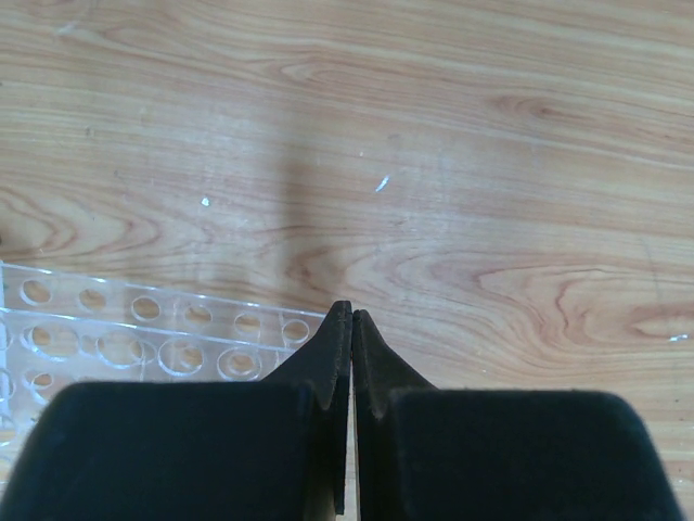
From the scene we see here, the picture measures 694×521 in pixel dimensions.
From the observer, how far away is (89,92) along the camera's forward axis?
13.4 centimetres

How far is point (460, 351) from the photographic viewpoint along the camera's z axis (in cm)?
18.9

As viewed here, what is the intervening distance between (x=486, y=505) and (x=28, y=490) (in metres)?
0.032

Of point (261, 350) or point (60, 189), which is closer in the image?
point (60, 189)

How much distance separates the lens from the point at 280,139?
146 mm

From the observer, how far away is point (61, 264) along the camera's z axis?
154mm

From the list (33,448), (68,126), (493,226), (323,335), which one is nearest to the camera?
(33,448)

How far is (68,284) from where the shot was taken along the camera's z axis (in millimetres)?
158

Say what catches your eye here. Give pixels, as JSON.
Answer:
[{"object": "clear holed rack", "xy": [163, 342]}]

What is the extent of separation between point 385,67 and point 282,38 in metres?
0.035

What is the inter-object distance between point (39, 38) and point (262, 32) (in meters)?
0.067

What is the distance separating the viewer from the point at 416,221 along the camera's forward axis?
0.163 metres

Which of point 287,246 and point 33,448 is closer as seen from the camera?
point 33,448

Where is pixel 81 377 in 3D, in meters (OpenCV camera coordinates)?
(-0.113, 0.047, 0.173)

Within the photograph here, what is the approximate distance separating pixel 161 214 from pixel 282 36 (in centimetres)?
7.4

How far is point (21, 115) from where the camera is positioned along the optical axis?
135 millimetres

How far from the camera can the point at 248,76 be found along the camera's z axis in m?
0.138

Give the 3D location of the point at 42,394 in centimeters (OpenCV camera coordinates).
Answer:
(-13.0, 5.4, 17.5)
